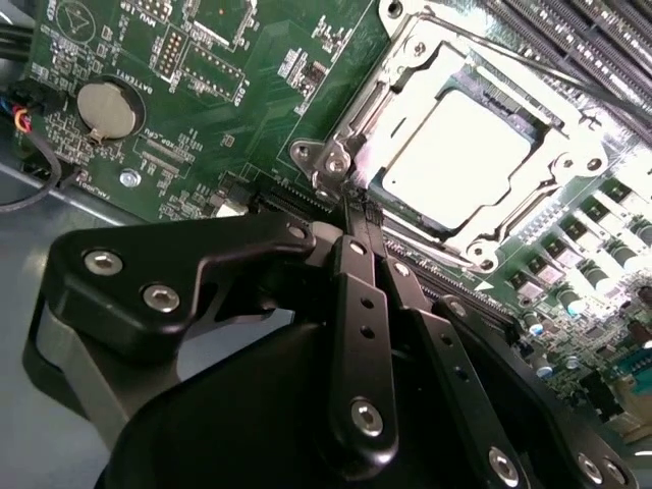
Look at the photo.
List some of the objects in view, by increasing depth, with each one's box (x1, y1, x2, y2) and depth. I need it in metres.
1. silver screw: [489, 446, 520, 488], 0.063 m
2. silver screw: [351, 400, 383, 437], 0.063 m
3. silver screw: [143, 284, 180, 314], 0.071 m
4. silver screw: [84, 251, 123, 276], 0.072 m
5. silver screw: [578, 453, 603, 485], 0.076 m
6. silver screw: [604, 458, 627, 485], 0.078 m
7. black memory slot: [484, 0, 652, 147], 0.123 m
8. black cable: [0, 131, 62, 214], 0.135 m
9. silver screw: [119, 168, 142, 188], 0.158 m
10. cylindrical capacitor: [637, 224, 652, 247], 0.164 m
11. cylindrical capacitor: [611, 247, 642, 273], 0.164 m
12. cylindrical capacitor: [584, 268, 614, 293], 0.172 m
13. cylindrical capacitor: [557, 289, 587, 316], 0.179 m
14. cylindrical capacitor: [628, 320, 652, 349], 0.187 m
15. cylindrical capacitor: [523, 312, 544, 336], 0.188 m
16. cylindrical capacitor: [531, 355, 553, 379], 0.203 m

